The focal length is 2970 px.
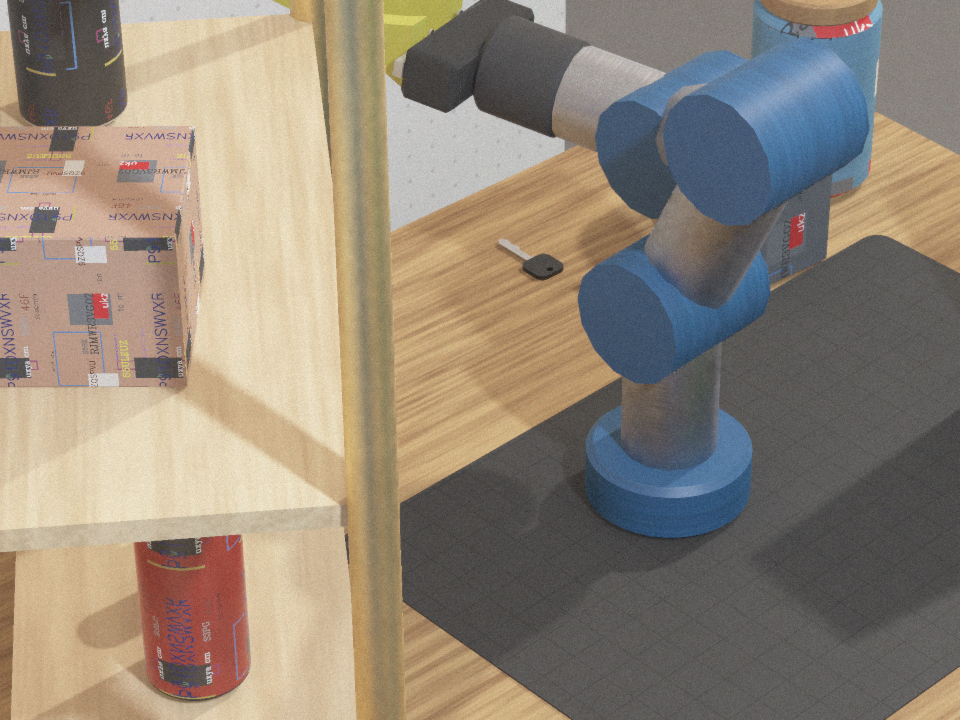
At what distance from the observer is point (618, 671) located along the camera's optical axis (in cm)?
151.2

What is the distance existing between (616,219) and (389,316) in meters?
0.73

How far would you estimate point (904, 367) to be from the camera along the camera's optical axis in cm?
172.7

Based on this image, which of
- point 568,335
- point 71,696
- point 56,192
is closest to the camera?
point 56,192

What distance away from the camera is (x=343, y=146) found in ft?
3.60

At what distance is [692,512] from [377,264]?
49.6 centimetres

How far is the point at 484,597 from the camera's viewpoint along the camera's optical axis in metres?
1.56

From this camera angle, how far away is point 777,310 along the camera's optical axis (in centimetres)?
177.5

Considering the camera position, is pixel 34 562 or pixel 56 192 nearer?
pixel 56 192

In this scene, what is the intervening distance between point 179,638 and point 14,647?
0.11 m

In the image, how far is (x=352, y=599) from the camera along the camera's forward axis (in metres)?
1.23

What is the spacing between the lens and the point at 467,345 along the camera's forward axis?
1.75 m

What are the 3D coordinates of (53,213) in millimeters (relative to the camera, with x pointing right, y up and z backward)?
(-179, 61, -1244)

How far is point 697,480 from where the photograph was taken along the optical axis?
1584 mm

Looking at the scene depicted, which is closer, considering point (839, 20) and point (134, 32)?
point (134, 32)

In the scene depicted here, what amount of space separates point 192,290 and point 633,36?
2.64 m

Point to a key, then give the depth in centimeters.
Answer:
(535, 263), 181.6 centimeters

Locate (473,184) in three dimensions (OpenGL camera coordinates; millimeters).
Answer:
(-5, 132, -2225)
